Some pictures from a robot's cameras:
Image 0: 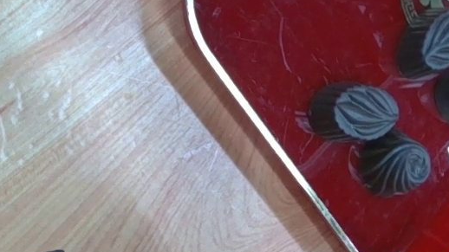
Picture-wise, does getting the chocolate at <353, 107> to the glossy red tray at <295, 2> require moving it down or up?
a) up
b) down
a)
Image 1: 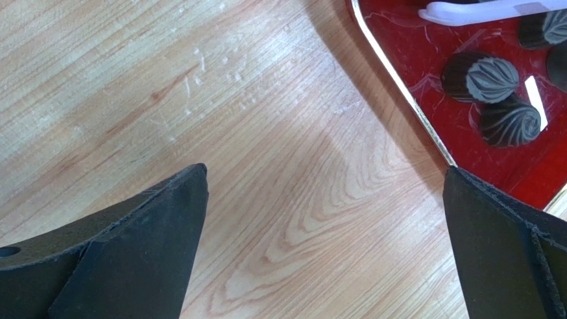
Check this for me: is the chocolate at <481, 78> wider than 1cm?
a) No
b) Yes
b)
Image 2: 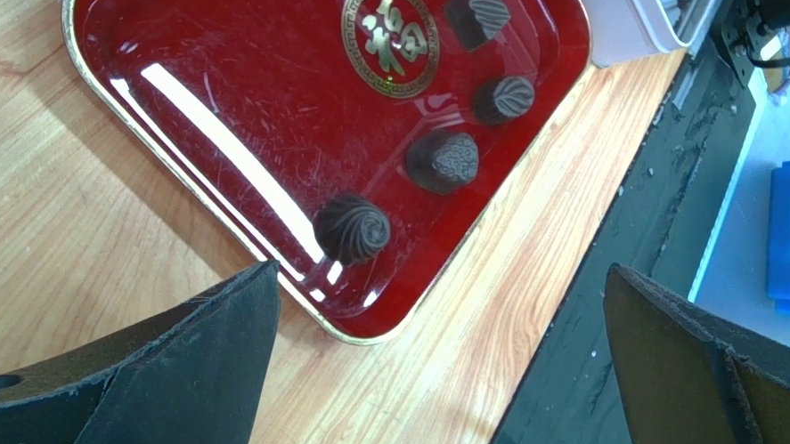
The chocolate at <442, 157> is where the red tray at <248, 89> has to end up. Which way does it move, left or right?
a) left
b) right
b)
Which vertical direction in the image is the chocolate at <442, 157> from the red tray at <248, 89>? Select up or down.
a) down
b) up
a)
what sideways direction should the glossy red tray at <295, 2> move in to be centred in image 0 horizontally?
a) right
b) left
b)
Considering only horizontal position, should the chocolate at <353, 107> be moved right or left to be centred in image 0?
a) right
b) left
b)
